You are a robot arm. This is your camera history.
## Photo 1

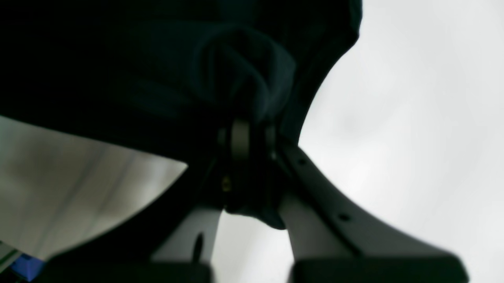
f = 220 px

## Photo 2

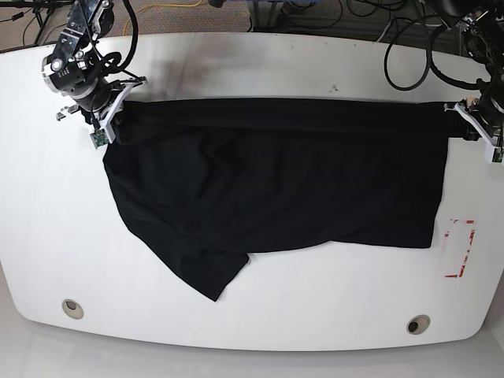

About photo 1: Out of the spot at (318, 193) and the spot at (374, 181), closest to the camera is the spot at (318, 193).
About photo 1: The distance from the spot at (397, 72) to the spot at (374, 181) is 0.108 meters.
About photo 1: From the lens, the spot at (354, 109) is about 0.202 meters away.
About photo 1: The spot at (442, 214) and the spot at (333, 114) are 0.172 meters apart.
